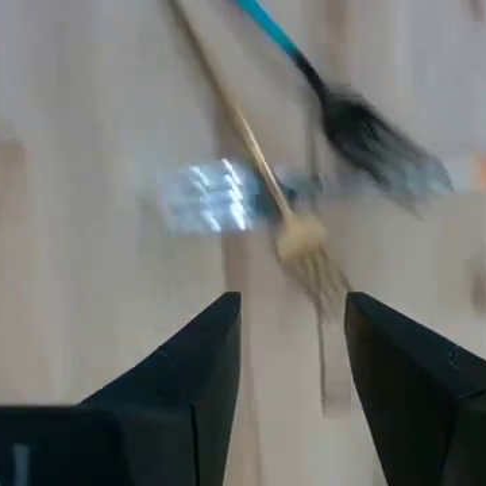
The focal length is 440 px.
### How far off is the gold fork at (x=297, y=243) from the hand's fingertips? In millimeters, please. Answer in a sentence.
The Euclidean distance from the gripper fingertips to the gold fork at (x=297, y=243) is 106 mm.

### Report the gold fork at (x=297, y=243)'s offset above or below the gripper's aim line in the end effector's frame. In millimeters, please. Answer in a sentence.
The TCP, moving up or down in gripper coordinates to center on the gold fork at (x=297, y=243), needs to go 21 mm down.

